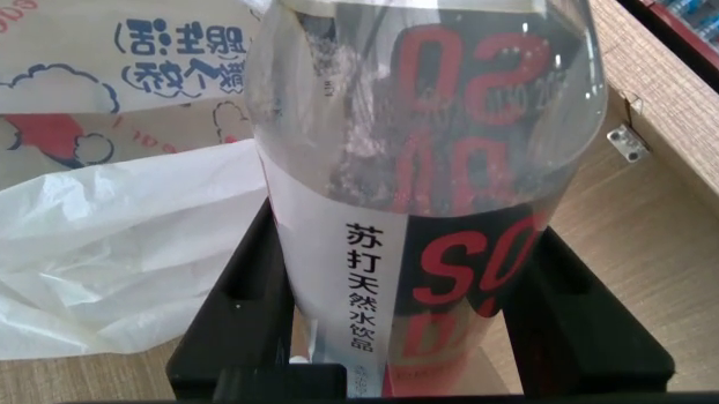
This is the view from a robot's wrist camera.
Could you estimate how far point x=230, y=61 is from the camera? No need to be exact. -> 12 in
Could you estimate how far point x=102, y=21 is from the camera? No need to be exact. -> 10 in
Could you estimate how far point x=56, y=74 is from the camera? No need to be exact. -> 9 in
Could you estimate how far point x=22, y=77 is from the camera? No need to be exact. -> 8 in
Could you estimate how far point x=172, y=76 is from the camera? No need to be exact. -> 11 in
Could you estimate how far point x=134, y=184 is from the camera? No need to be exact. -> 5 in
